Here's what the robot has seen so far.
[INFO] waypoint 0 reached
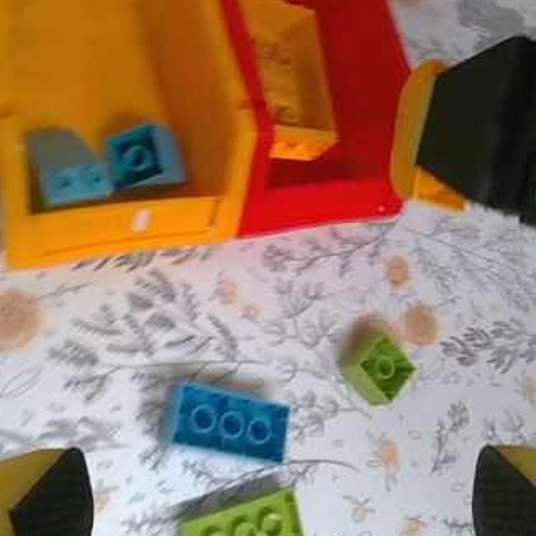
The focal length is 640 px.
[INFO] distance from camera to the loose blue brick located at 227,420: 332 mm.
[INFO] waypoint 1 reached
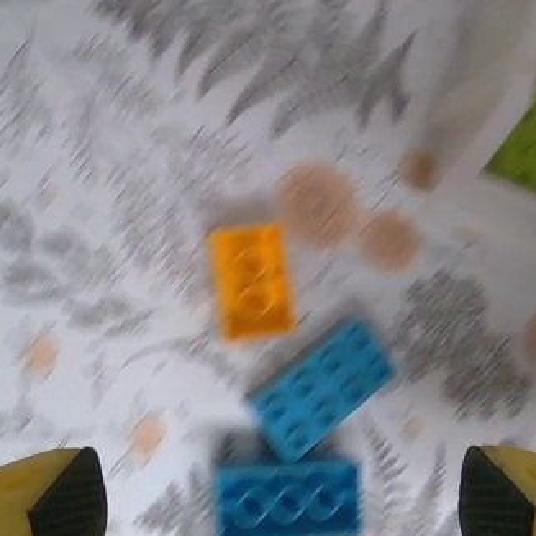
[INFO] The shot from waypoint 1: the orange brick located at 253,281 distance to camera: 274 mm.
